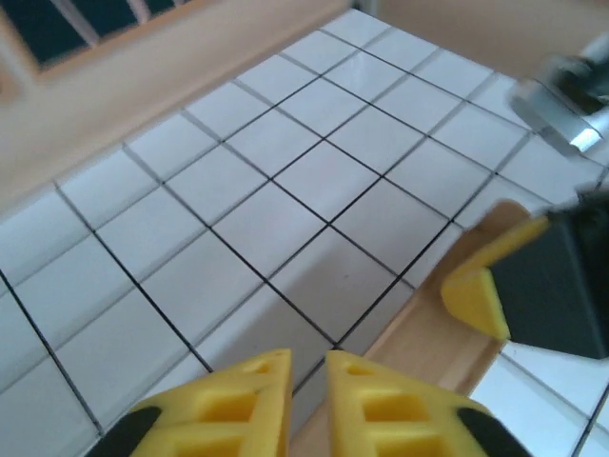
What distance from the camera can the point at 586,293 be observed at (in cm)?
14.8

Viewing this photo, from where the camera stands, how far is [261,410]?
6.4 cm

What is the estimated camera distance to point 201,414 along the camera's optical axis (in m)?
0.069

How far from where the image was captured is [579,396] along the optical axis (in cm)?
32.8

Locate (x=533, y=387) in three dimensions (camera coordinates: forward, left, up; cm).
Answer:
(33.3, -20.6, -14.1)

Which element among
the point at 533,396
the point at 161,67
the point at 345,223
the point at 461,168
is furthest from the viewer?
the point at 161,67

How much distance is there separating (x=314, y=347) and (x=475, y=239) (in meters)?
0.191

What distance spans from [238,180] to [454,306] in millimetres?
347

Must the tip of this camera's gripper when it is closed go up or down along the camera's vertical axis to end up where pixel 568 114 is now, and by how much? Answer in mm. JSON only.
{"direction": "up", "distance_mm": 81}

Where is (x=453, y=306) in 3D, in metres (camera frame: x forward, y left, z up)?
(0.191, -0.077, -0.038)

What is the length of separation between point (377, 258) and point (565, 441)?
22.4cm

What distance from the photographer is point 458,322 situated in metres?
0.204

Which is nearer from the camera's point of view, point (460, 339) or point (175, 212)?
point (460, 339)

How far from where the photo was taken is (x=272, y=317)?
0.381m

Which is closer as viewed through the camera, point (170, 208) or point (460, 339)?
point (460, 339)

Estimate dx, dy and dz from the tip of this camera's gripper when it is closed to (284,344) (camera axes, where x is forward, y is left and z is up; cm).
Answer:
(27.2, 2.0, -7.6)

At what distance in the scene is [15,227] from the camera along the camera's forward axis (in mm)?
453

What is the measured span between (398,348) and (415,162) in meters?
0.339

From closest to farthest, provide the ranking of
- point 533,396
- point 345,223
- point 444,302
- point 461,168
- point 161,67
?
point 444,302 < point 533,396 < point 345,223 < point 461,168 < point 161,67

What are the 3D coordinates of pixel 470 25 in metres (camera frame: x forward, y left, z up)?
(0.631, -0.284, 0.348)

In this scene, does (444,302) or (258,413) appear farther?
(444,302)

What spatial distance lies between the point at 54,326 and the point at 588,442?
50.3 centimetres

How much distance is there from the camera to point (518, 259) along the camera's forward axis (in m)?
0.158

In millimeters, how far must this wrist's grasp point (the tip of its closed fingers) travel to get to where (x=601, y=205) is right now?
136

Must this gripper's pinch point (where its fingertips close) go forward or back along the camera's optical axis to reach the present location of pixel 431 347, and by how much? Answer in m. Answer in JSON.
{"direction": "forward", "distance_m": 0.105}

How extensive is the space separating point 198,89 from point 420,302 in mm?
509

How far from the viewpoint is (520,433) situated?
1.031 feet
